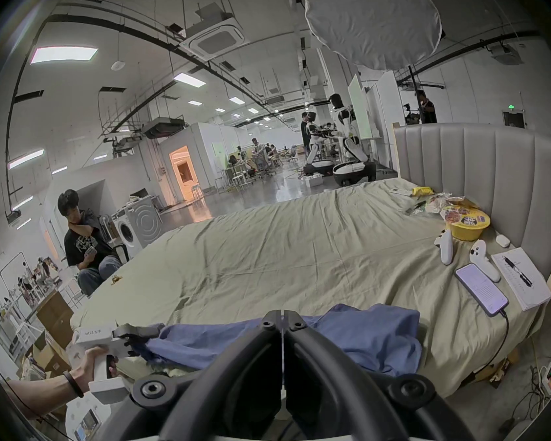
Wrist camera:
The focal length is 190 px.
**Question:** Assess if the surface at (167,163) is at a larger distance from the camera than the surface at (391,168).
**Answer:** yep

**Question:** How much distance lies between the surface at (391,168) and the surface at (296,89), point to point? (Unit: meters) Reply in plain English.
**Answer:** Roughly 6.07 m in a straight line.

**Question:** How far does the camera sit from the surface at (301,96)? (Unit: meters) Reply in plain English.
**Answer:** Looks like 6.91 m.

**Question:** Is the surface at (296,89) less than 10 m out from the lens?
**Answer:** yep

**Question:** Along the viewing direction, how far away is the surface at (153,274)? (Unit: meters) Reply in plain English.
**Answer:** About 0.76 m.

